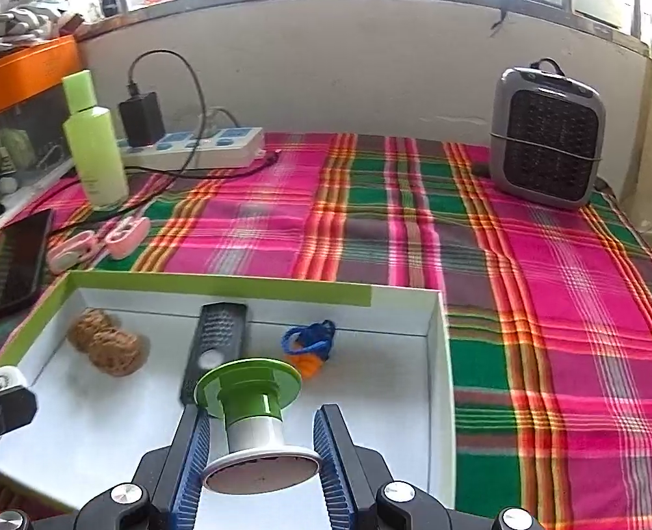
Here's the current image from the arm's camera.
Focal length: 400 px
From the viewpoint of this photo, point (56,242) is 334 millimetres away.
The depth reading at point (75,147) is 335 millimetres.
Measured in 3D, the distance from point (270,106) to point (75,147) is 323 millimetres.
